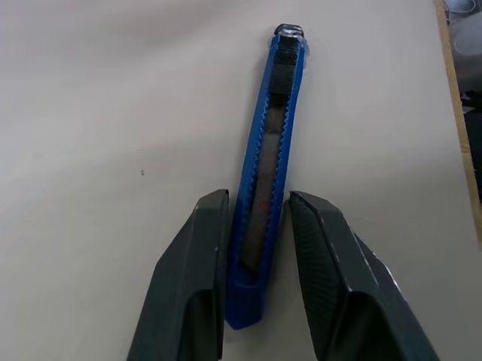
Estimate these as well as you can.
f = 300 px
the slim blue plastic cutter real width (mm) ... 14
